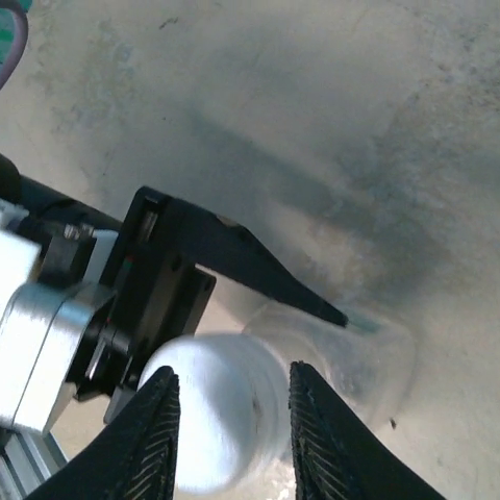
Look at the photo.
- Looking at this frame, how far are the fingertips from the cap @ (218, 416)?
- Looks like 0.8 centimeters.
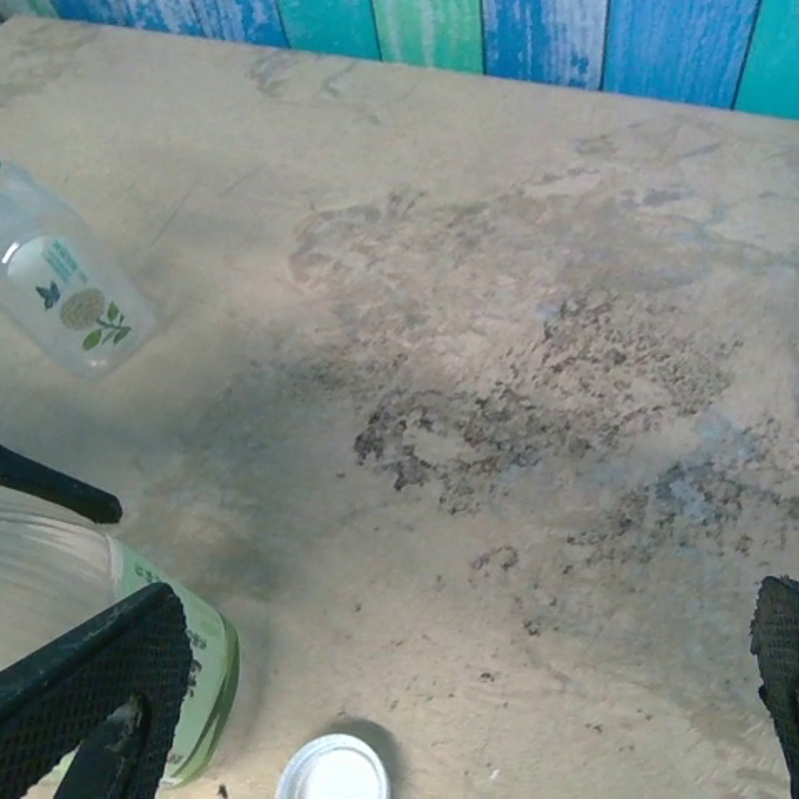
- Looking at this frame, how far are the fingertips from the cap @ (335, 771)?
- Looks like 18.6 centimeters.
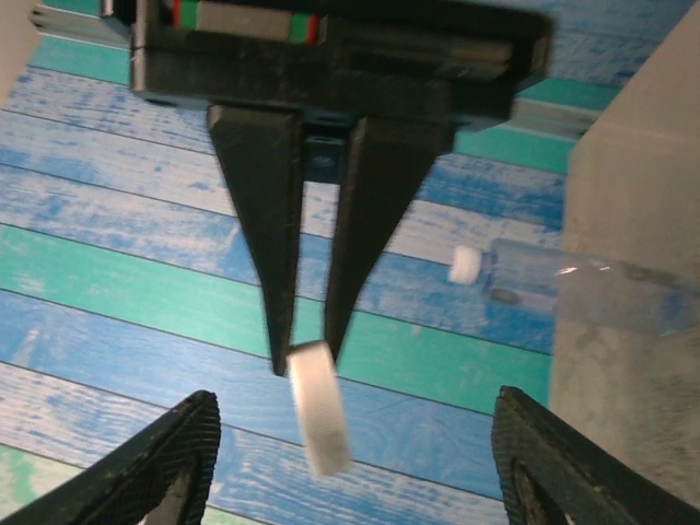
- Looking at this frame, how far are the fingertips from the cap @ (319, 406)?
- Looks like 2.0 centimeters.
